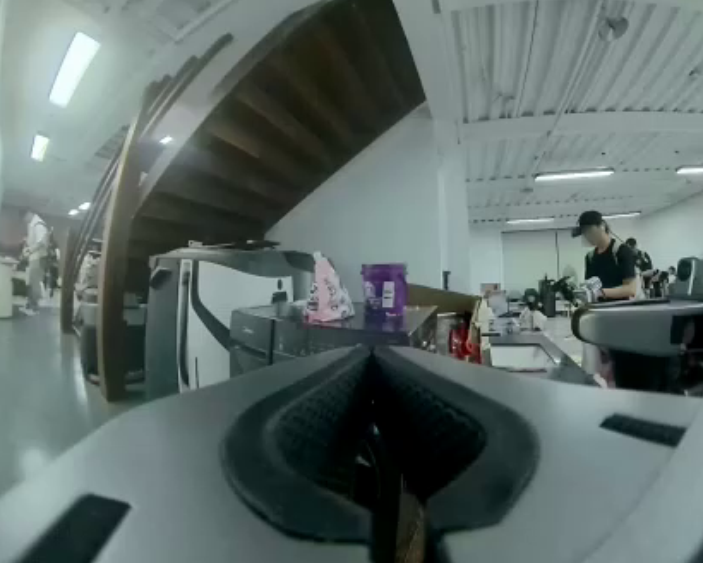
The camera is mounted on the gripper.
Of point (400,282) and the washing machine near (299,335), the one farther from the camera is point (400,282).
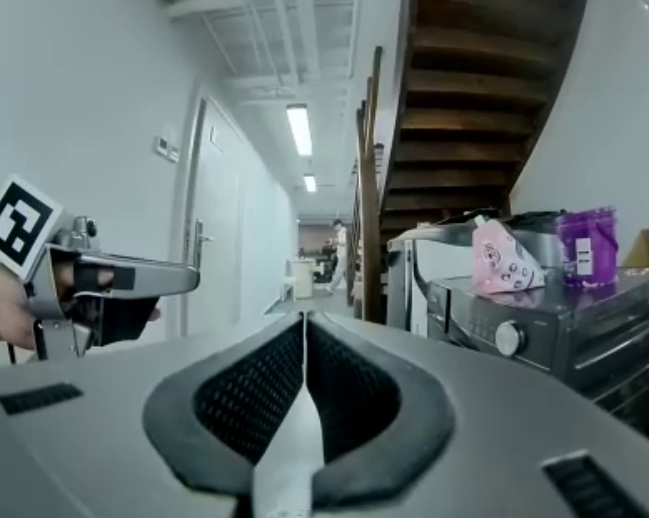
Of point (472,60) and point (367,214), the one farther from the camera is point (367,214).
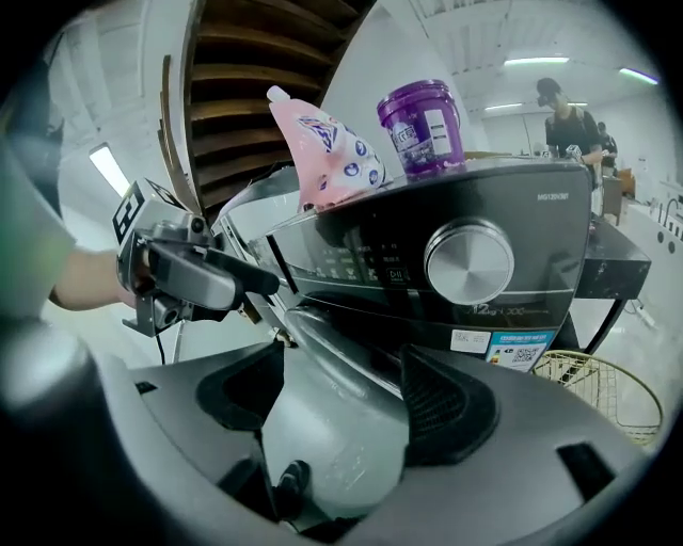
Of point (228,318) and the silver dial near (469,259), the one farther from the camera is point (228,318).
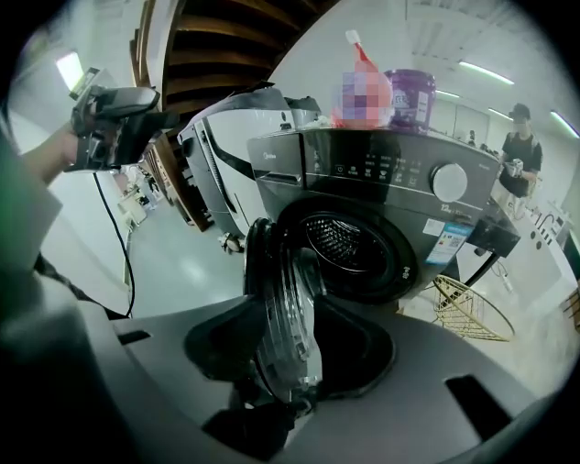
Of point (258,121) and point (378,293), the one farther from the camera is point (258,121).
